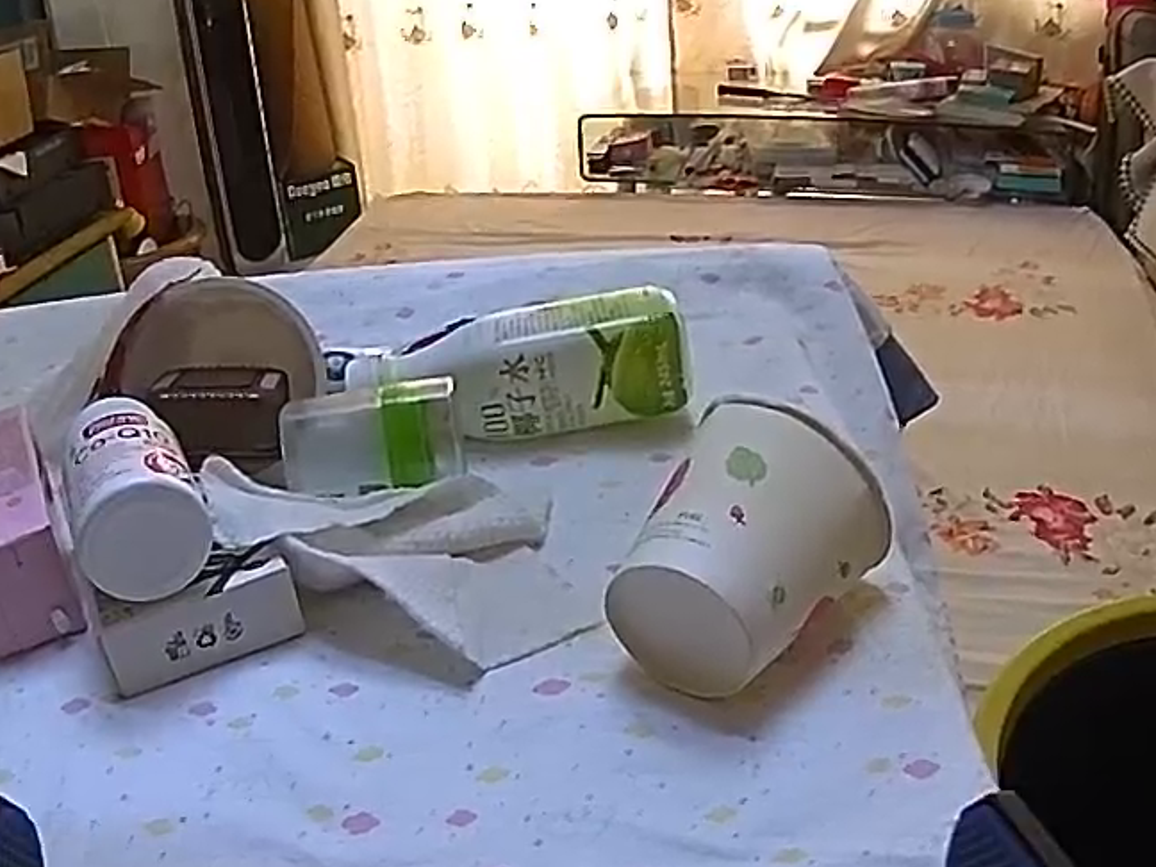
1. Give a pixel on a green-labelled bottle, and its distance along the optical axis in cm.
(566,371), 47.0 centimetres
2. Is there a paper cup in this image? Return a boolean.
true
3. Give the pixel coordinates of a crumpled white tissue.
(441,559)
